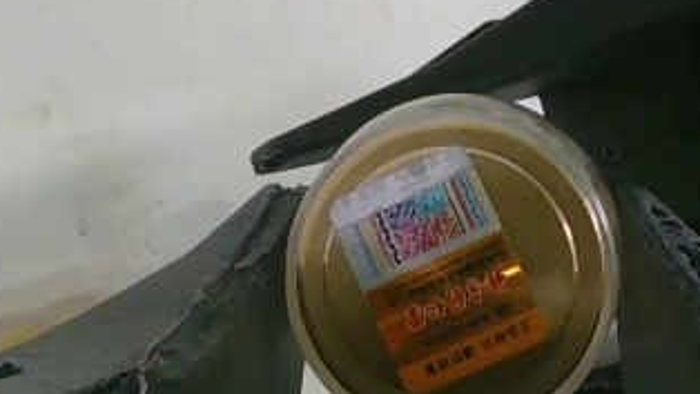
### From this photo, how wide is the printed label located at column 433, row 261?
The breadth of the printed label located at column 433, row 261 is about 1.7 cm.

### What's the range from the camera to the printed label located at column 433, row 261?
The printed label located at column 433, row 261 has a depth from the camera of 10.0 cm.

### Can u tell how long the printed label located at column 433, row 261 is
The estimated length of the printed label located at column 433, row 261 is 2.5 cm.

